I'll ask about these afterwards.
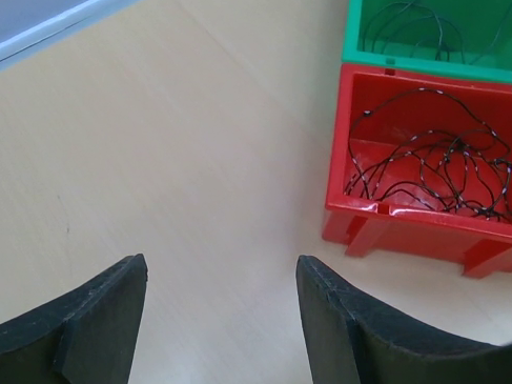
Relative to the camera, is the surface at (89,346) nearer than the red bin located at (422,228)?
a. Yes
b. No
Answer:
a.
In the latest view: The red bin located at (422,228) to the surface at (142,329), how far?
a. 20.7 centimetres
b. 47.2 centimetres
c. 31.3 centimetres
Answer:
a.
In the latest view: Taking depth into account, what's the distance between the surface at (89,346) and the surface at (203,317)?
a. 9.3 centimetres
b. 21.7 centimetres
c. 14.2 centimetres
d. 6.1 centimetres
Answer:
b.
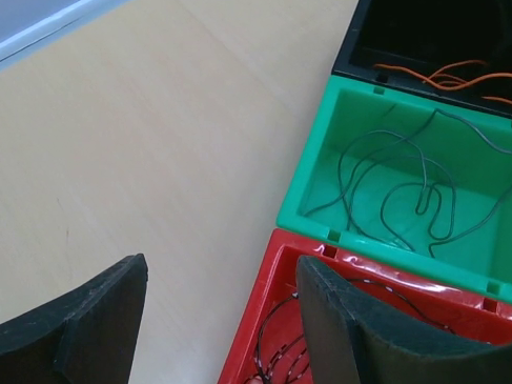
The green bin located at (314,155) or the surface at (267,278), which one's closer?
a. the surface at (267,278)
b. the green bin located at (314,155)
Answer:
a.
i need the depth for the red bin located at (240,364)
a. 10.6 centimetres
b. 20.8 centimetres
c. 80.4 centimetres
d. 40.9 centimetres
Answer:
b.
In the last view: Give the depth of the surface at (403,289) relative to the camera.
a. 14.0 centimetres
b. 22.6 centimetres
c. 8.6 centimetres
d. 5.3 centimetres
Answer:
b.
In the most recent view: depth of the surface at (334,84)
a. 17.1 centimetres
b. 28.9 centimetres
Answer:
b.
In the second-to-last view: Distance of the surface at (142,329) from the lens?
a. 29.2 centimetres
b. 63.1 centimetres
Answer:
a.
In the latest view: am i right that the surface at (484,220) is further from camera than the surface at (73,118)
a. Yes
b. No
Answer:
b.
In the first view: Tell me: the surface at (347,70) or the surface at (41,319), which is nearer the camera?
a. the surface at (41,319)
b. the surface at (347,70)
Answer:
a.
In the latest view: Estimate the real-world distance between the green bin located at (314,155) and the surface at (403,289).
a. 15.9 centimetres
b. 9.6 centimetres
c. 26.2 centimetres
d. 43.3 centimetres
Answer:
b.
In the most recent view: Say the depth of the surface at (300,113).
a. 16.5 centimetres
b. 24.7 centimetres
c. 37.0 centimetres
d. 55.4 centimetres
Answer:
c.
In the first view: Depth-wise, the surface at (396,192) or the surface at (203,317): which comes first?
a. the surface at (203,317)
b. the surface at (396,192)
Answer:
a.
